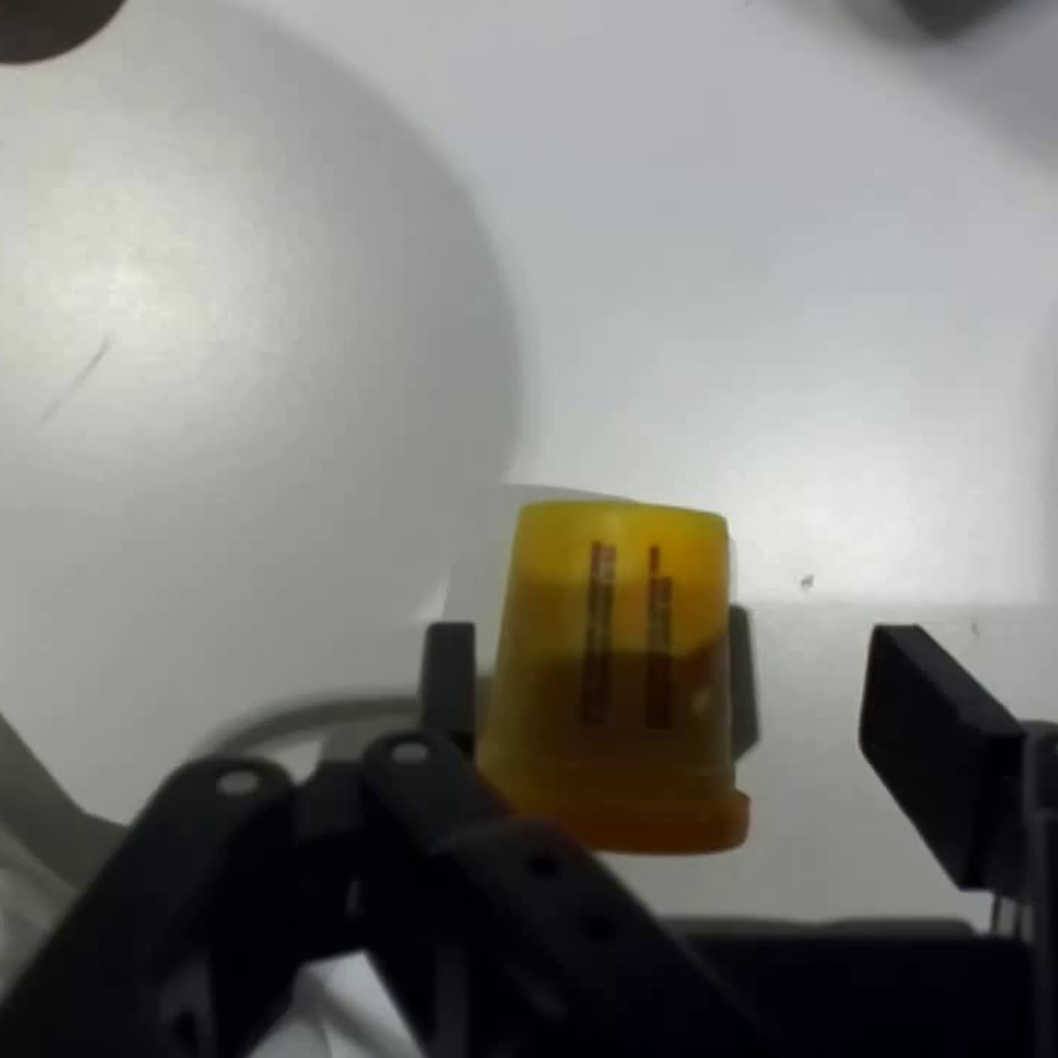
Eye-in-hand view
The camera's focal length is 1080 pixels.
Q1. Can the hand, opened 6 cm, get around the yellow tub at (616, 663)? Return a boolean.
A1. True

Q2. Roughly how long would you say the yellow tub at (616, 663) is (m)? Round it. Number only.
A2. 0.06

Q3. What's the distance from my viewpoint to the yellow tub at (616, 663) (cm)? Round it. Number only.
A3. 17

